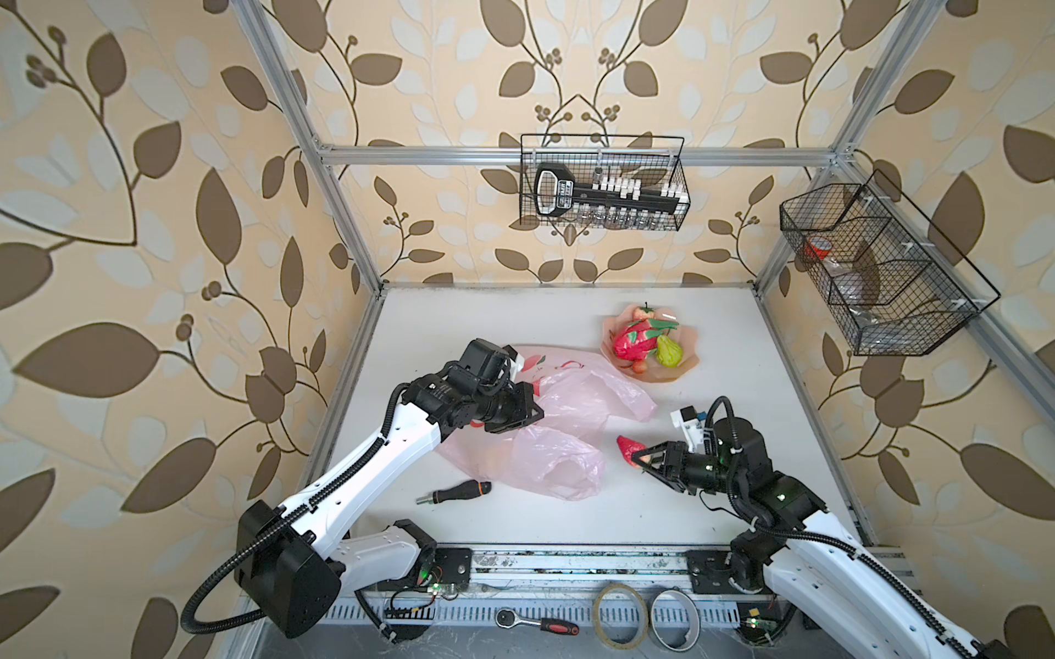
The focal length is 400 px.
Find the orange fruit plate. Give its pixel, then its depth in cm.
(611, 323), 108.2 cm
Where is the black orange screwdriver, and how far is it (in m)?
(470, 489), 0.830 m
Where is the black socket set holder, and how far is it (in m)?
(557, 194), 0.858 m
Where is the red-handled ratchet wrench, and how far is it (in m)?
(508, 618), 0.697 m
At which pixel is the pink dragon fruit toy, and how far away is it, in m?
(637, 340), 0.978 m
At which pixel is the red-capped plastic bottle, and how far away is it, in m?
(846, 283), 0.720 m
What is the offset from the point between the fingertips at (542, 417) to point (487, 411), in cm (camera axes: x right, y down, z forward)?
-8.6, -3.8, -12.8
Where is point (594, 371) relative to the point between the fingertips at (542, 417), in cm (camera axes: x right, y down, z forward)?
10.9, -7.6, 9.0
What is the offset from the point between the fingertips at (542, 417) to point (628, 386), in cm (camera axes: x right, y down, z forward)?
18.0, -4.5, 8.9
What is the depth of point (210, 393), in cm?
66.9
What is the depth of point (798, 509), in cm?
55.5
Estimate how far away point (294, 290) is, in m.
0.892
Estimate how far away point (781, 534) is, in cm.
56.0
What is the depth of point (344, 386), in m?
1.070
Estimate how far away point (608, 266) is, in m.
1.210
